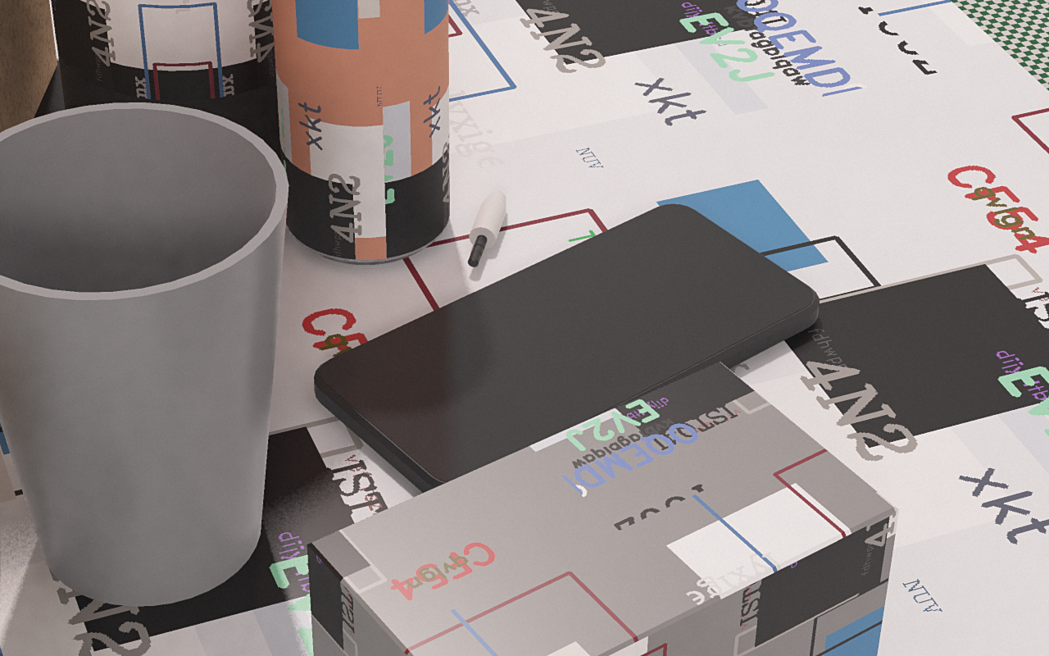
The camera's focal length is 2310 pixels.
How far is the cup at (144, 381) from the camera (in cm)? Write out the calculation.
Actual size ≈ 13.1 cm
Edge pixels: (144, 102), (144, 605)
Size in the image = 605 - 102 = 503 px
Depth = focal length · actual size / size in the image = 2310 · 13.1 / 503 = 60.2 cm
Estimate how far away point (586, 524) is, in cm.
52.5
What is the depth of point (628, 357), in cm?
68.0
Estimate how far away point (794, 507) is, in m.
0.53
